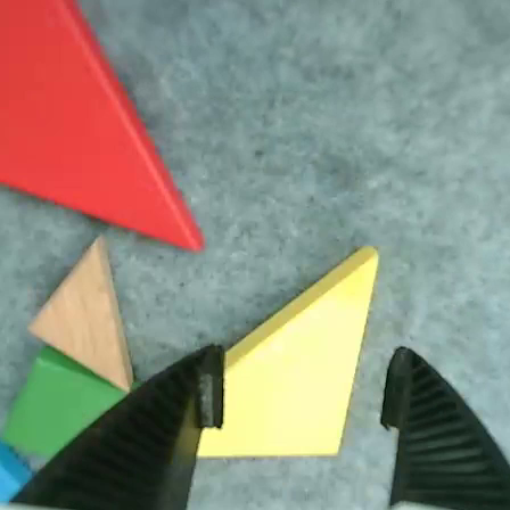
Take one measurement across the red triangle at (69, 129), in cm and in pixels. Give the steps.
Physical size ~ 3.8 cm
Edges: (45, 199), (99, 46)
Size in the image = sqrt((99 - 45)**2 + (199 - 46)**2) = 162 px
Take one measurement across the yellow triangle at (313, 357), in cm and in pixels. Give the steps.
Physical size ~ 3.4 cm
Edges: (240, 342), (356, 367)
Size in the image = sqrt((356 - 240)**2 + (367 - 342)**2) = 119 px
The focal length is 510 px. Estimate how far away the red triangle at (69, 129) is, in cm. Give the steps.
Distance = focal length * physical size / size in the image = 510 * 3.8 / 162 = 12.0 cm
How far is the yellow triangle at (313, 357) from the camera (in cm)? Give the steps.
Distance = focal length * physical size / size in the image = 510 * 3.4 / 119 = 14.6 cm
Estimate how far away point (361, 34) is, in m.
0.12
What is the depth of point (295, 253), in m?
0.14
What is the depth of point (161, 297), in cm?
14.7
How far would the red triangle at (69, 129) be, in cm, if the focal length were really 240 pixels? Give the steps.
Distance = focal length * physical size / size in the image = 240 * 3.8 / 162 = 5.6 cm
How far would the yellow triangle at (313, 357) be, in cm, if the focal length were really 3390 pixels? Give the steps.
Distance = focal length * physical size / size in the image = 3390 * 3.4 / 119 = 96.9 cm
